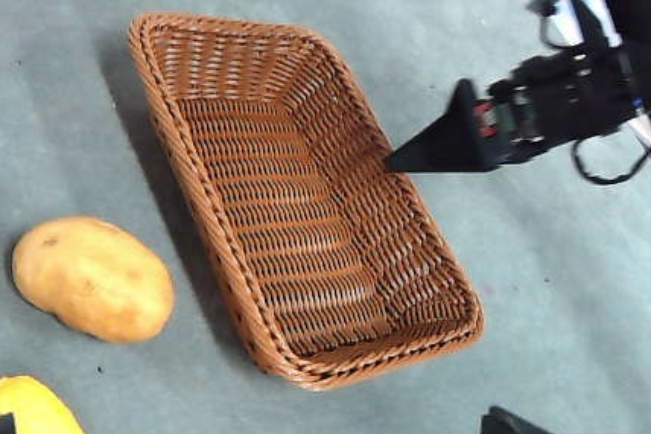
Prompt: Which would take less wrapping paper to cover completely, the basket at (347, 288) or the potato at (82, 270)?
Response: the potato

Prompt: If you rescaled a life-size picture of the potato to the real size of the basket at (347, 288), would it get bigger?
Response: yes

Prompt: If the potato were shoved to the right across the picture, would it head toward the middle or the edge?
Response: the middle

